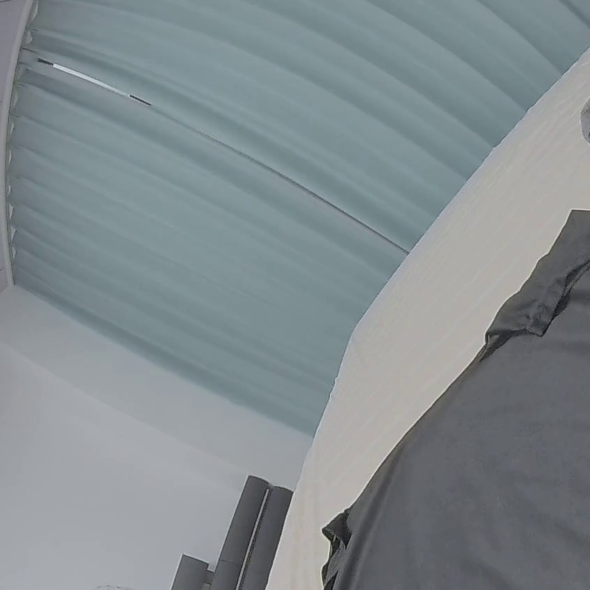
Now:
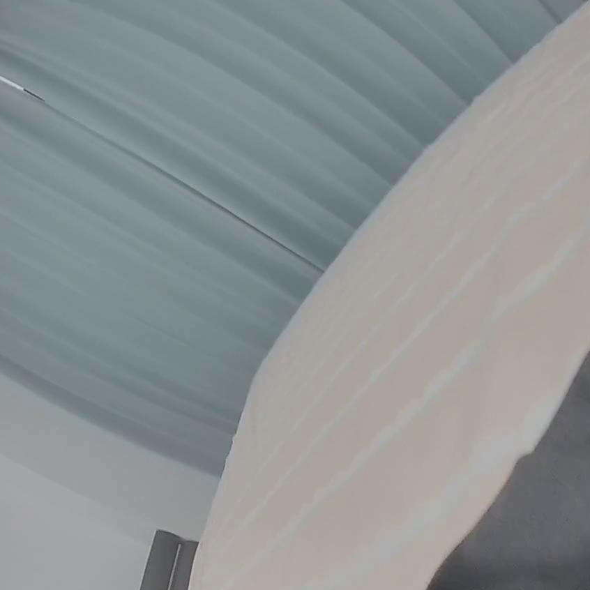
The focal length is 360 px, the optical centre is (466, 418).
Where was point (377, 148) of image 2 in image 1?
[449, 148]
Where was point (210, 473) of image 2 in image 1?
[304, 432]
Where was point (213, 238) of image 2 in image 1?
[314, 225]
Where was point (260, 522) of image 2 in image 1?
[383, 393]
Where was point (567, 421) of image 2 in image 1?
[540, 266]
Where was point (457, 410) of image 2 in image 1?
[506, 284]
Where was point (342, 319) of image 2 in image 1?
[437, 271]
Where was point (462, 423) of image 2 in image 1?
[508, 287]
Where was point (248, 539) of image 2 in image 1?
[372, 407]
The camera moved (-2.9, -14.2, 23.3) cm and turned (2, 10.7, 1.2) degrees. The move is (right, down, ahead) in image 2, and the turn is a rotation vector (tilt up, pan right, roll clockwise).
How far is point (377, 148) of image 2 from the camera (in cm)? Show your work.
In image 1: (449, 148)
Lens distortion: too large to triangulate
Depth ≈ 97.9 cm
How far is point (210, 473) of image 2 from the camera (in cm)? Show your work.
In image 1: (304, 432)
Lens distortion: too large to triangulate
Depth ≈ 201.1 cm
